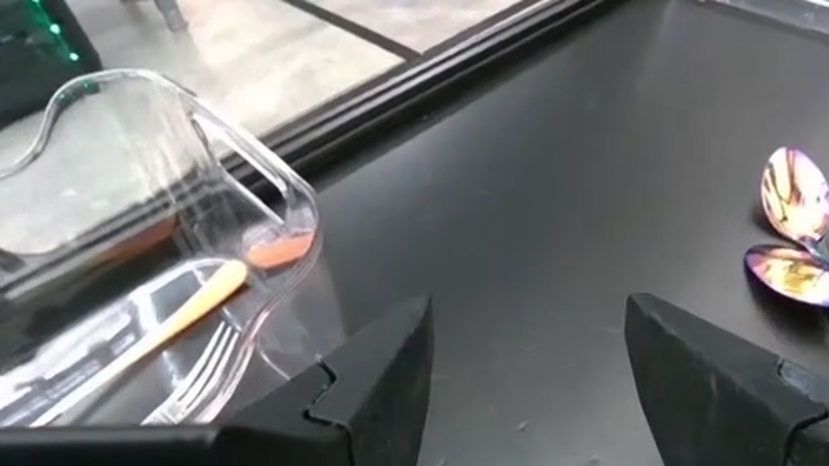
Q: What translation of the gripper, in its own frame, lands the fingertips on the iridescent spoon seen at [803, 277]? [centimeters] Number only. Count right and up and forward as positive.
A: +13.8, -5.2, +12.8
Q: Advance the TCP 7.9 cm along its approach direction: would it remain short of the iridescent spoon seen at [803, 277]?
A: yes
